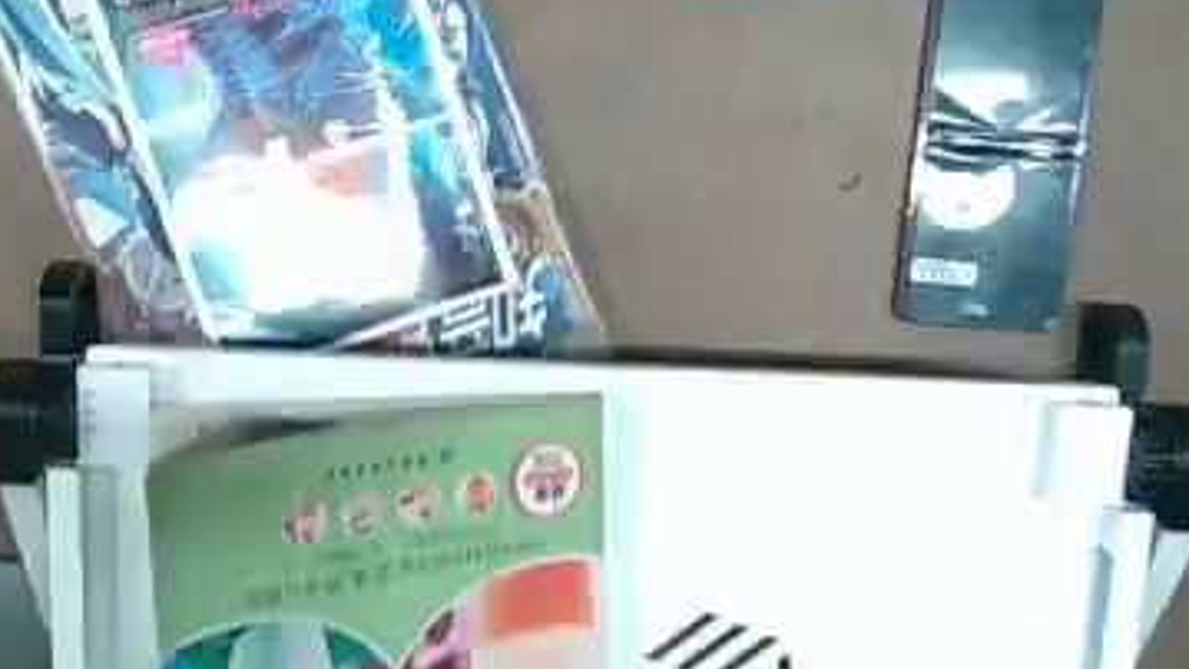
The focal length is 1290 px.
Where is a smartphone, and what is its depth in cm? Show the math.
Position in the image: (1011, 18)
Edge pixels: (917, 130), (1085, 151)
Size in the image = sqrt((1085 - 917)**2 + (151 - 130)**2) = 169 px
True size ~ 7.6 cm
Depth = focal length * true size / size in the image = 1290 * 7.6 / 169 = 58.0 cm
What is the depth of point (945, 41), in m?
0.571
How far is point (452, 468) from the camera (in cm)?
45.1
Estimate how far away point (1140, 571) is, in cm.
48.1
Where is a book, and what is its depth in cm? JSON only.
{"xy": [385, 577], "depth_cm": 44.6}
